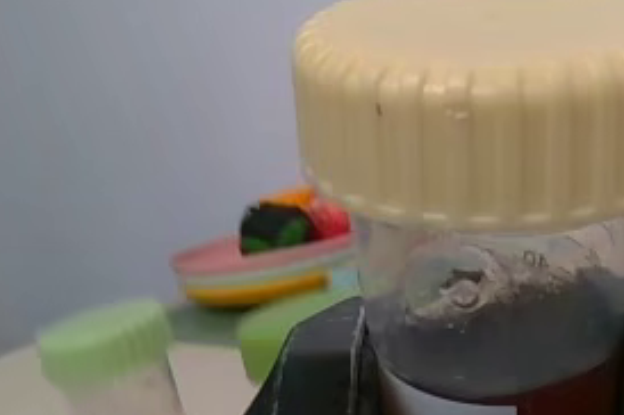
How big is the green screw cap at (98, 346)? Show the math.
True size ≈ 3.2 cm
Edges: (42, 365), (167, 323)
Apparent size = √((167 − 42)² + (365 − 323)²) = 132 px
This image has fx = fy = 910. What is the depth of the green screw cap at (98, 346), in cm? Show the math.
Distance = focal length × true size ÷ apparent size = 910 × 3.2 ÷ 132 = 22.1 cm
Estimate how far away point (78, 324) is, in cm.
23.5
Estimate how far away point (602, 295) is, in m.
0.07
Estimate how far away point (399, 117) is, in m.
0.06
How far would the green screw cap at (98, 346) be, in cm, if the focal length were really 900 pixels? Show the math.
Distance = focal length × true size ÷ apparent size = 900 × 3.2 ÷ 132 = 21.8 cm
